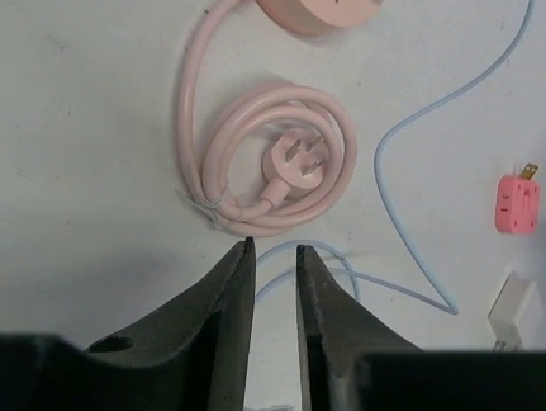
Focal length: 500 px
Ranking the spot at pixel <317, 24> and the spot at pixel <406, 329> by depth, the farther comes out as the spot at pixel <406, 329>.
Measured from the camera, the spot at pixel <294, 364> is 12.4 in away.
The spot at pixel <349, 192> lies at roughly 13.2 in from the camera.
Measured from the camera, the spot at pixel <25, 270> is 8.2 in away.
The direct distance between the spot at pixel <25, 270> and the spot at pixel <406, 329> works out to 11.3 in.
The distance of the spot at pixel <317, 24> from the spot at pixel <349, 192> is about 4.5 in.
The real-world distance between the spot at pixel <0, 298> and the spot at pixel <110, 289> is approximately 1.8 in.
